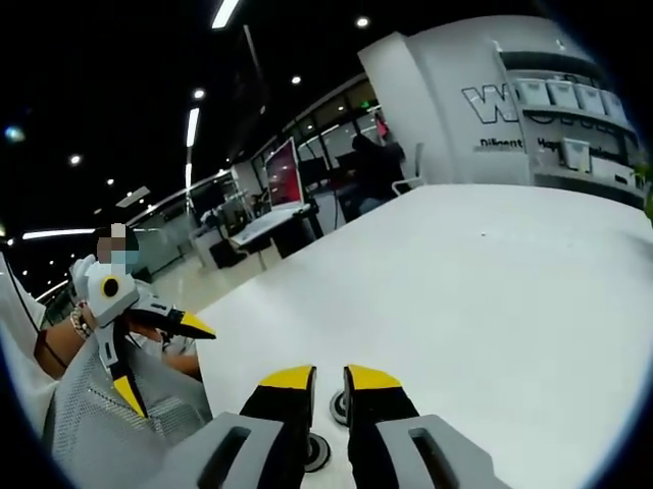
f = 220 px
[request] How far back from the lens is the spot at (440, 266) in m? Roughly is fine. Reply in plain English.
[reply] In camera coordinates, the spot at (440, 266) has a depth of 0.36m.
[request] Compared with the spot at (511, 211), is the spot at (451, 397) closer to the camera? Reply YES or NO.
[reply] YES
[request] depth from camera for the spot at (408, 375)
Use m. Roughly is fine. Reply in plain English.
[reply] The spot at (408, 375) is at a depth of 0.20m.
[request] Who is nearer to the camera, the spot at (172, 249) or the spot at (421, 245)? Reply in plain English.
[reply] Between the spot at (172, 249) and the spot at (421, 245), the one that comes first in depth is the spot at (421, 245).
